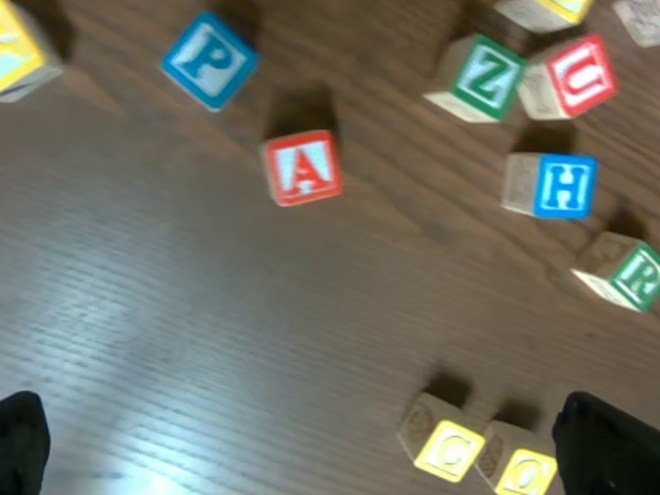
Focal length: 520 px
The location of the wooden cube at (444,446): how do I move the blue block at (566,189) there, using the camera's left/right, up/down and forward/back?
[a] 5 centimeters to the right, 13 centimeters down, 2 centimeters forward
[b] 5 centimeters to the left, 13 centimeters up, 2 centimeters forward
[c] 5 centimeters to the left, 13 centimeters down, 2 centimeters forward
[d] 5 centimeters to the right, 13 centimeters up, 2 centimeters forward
c
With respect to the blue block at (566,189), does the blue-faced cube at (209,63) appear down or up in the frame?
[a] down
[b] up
b
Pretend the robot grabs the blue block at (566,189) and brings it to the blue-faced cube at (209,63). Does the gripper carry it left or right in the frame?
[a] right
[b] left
b
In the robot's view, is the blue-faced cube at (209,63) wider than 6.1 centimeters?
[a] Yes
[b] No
b
